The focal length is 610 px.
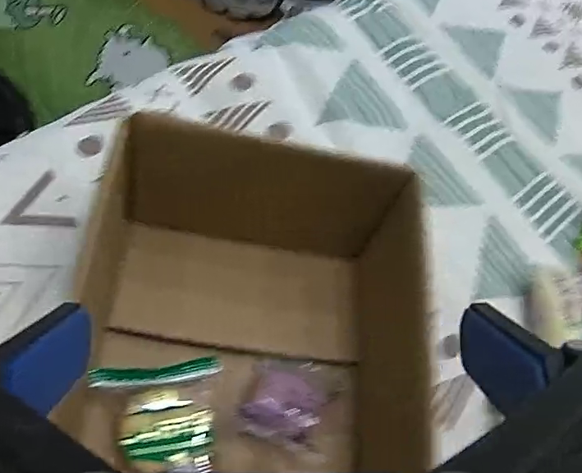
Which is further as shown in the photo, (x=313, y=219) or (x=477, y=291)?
(x=477, y=291)

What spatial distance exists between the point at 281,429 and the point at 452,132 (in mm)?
284

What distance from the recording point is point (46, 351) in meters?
0.114

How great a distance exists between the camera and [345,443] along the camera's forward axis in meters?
0.321

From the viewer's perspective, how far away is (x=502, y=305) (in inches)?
15.59

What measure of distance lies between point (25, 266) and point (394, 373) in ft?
0.683

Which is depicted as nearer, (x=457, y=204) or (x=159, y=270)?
(x=159, y=270)

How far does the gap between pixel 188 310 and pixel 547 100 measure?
38.5 centimetres

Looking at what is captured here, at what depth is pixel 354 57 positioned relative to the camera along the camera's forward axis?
484 millimetres

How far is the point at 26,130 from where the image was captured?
874 mm

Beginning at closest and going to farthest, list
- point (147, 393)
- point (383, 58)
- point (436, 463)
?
point (436, 463) → point (147, 393) → point (383, 58)

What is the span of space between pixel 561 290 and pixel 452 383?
10.4 centimetres

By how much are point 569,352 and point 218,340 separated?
253mm

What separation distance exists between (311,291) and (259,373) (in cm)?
6.3

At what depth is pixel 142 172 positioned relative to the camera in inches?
12.73

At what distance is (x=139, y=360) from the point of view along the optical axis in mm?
321

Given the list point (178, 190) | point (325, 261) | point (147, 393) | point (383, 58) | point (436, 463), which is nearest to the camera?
point (436, 463)

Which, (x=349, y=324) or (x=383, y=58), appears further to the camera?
(x=383, y=58)

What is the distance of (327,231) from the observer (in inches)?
14.01

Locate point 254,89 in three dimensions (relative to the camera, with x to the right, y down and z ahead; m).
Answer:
(-0.026, -0.106, 0.434)

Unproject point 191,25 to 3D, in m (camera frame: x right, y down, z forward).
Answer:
(-0.187, -0.393, 1.088)

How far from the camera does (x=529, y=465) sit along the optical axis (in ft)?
0.221

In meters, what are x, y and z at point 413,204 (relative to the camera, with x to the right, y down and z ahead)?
(0.061, -0.015, 0.303)
